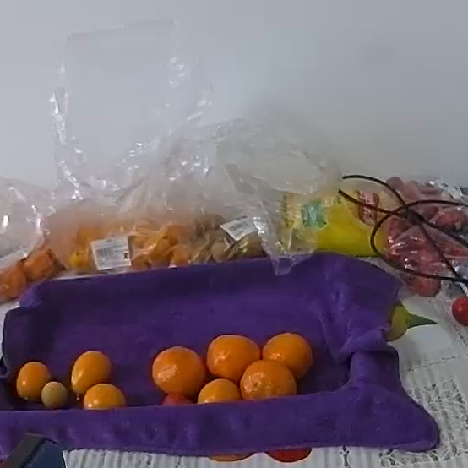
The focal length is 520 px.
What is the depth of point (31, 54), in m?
0.570
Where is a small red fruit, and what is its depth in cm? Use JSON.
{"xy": [466, 313], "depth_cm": 46.3}
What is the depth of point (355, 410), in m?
0.358
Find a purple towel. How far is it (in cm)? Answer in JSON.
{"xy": [334, 298], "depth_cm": 49.0}
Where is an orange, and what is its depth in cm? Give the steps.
Position in the image: (231, 356)
Edges: (212, 375), (246, 337)
Apparent size = √((246 − 212)² + (375 − 337)²) = 51 px
Real size ≈ 4.1 cm
Depth = focal length × real size / apparent size = 520 × 4.1 / 51 = 41.8 cm
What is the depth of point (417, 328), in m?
0.466
